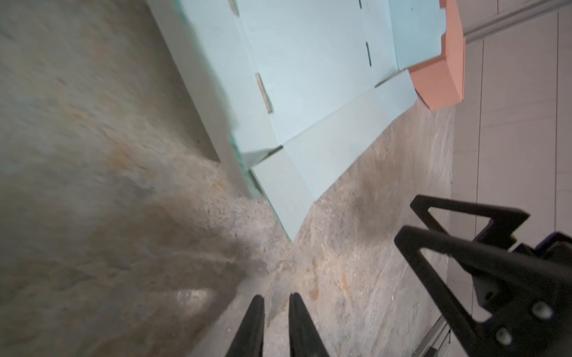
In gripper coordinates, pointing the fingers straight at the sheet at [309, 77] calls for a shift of 23 millimeters to the right and 90 millimeters up.
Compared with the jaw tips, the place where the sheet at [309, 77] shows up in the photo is higher.
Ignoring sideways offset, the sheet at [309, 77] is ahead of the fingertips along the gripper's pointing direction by 81 millimeters.
